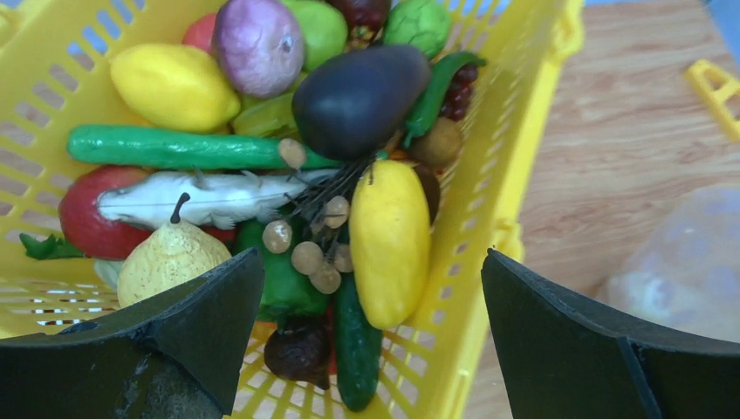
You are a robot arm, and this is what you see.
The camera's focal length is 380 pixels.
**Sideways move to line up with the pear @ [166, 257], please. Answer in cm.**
12.3 centimeters to the left.

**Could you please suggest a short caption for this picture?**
A robot gripper hovers over a yellow basket filled with assorted produce.

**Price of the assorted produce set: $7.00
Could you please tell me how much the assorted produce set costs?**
The assorted produce set costs $7.00.

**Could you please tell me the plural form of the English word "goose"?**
Geese

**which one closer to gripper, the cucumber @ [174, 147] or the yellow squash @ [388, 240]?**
The yellow squash.

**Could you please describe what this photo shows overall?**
A slatted basket holds a colourful mix of fruit and vegetables, many of which look artificial, including an eggplant, a pear and a green chili pepper. Two dark gripper fingers reach in from the bottom of the view. To the right, a wood-patterned surface holds a blurry, translucent item.

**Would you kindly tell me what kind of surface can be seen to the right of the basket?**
It is a light brown surface with a wood-grain pattern.

